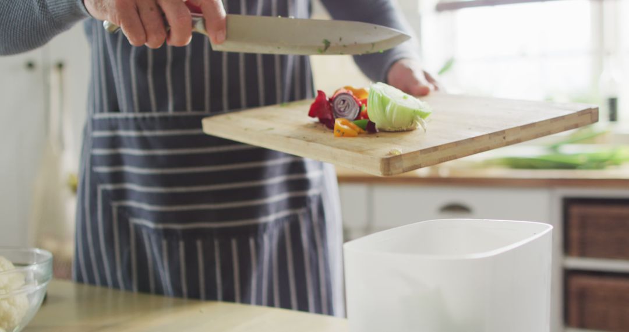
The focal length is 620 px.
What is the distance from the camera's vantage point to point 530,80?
2656mm

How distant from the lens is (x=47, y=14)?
0.85 meters

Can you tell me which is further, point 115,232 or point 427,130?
point 115,232

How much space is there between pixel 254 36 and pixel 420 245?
1.12ft

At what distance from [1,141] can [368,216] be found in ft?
5.05

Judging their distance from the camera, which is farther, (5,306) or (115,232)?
(115,232)

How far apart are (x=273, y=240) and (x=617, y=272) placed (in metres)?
1.22

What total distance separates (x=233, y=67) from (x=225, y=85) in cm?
3

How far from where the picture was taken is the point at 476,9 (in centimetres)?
272

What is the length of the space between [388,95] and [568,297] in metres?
1.31

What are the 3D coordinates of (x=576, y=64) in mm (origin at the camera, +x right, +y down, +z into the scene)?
(1096, -423, 2600)

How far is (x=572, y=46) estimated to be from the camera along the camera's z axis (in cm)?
260

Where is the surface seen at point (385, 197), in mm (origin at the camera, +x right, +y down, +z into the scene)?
(233, 102, 2031)

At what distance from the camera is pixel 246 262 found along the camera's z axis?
1.05m

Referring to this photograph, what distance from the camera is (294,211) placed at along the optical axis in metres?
1.10

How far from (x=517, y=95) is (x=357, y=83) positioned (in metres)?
0.69

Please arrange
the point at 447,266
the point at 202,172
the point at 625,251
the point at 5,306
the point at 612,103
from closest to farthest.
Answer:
1. the point at 447,266
2. the point at 5,306
3. the point at 202,172
4. the point at 625,251
5. the point at 612,103

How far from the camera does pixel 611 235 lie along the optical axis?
69.2 inches

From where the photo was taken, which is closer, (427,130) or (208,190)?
(427,130)

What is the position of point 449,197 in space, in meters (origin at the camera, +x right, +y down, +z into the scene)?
(0.43, 0.10, 1.95)

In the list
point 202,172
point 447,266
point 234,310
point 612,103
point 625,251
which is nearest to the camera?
point 447,266

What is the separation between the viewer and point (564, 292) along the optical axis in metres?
1.83

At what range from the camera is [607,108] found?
242 cm
